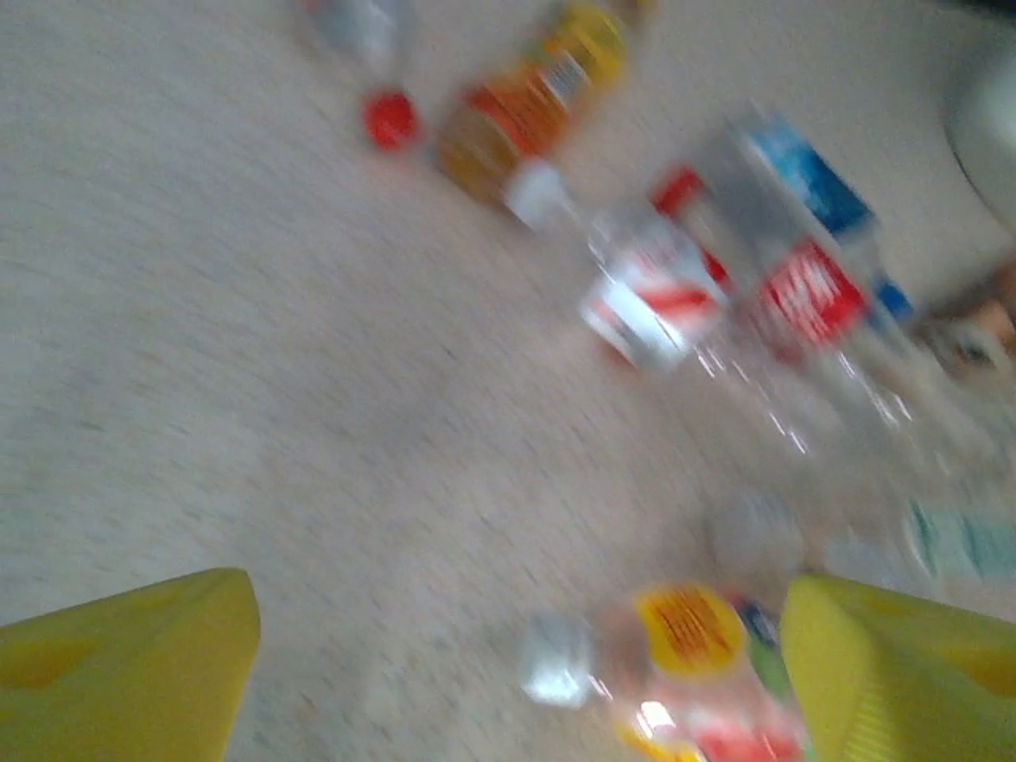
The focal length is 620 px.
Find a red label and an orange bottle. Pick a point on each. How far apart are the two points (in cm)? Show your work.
Red label: at (810, 300), depth ≈ 32.6 cm
Orange bottle: at (513, 115), depth ≈ 32.2 cm
Difference in the image plane ≈ 18.5 cm
Depth difference = 32.6 − 32.2 = 0.4 cm
Straight-line distance = √(difference in the image plane² + depth difference²) = √(18.5² + 0.4²) = 18.5 cm
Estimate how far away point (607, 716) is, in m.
0.271
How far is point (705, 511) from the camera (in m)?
0.323
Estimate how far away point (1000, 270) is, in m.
0.394
